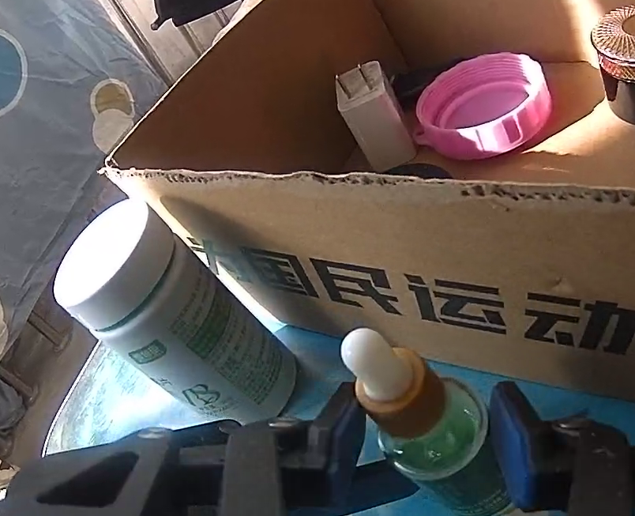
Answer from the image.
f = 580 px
1. What's the length of the vector from the spot at pixel <2, 355> to the green dropper bottle at <444, 435>? No need to be exact. Don't use digits.
One thousand three hundred sixty-eight millimetres.
2. Looking at this photo, what's the depth of the white plug adapter at <373, 115>? No need to be exact. Don't use digits.
Three hundred twenty-one millimetres.
3. Looking at this photo, what's the depth of the white supplement bottle at <179, 321>? No need to be exact. Don't use digits.
Two hundred twenty-three millimetres.
4. Which is nearer in depth, the green dropper bottle at <444, 435> or the spot at pixel <106, 353>?
The green dropper bottle at <444, 435>.
5. Please report the distance between the lens and the spot at pixel <415, 325>. No need to be exact. Don't use digits.
Two hundred nineteen millimetres.
6. What is the true 3D distance from the white plug adapter at <373, 115> to the white supplement bottle at <179, 321>? No need to be exact. Don't use digits.
One hundred sixty-five millimetres.
7. Can you see whether the spot at pixel <268, 442> or the spot at pixel <459, 6> is farther from the camera?
The spot at pixel <459, 6>.
